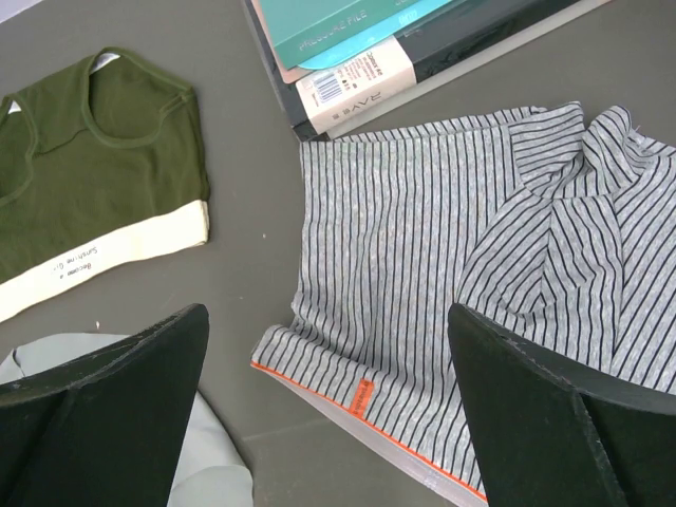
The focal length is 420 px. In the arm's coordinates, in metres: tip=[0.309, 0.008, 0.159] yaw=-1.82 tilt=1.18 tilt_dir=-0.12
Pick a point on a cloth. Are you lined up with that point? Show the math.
Cloth: pixel (524, 216)
Where the gripper would land if it went straight down: (390, 344)
Error right in the image: about 0.093 m
Error up in the image: about 0.080 m
Image right, in the arm's axes = (cos(yaw), sin(yaw)) = (cos(-1.82), sin(-1.82)) = (-0.247, -0.969)
Image up, in the arm's axes = (-sin(yaw), cos(yaw)) = (0.969, -0.247)
Move = error right * image right + error up * image up = 0.093 * (-0.247, -0.969) + 0.080 * (0.969, -0.247) = (0.055, -0.110) m
Target = tip + move = (0.309, 0.008) + (0.055, -0.110) = (0.364, -0.102) m
Distance to move = sqrt(0.055^2 + (-0.110)^2) = 0.123 m
Lined up (within 0.02 m)? 0.123 >= 0.02, so no
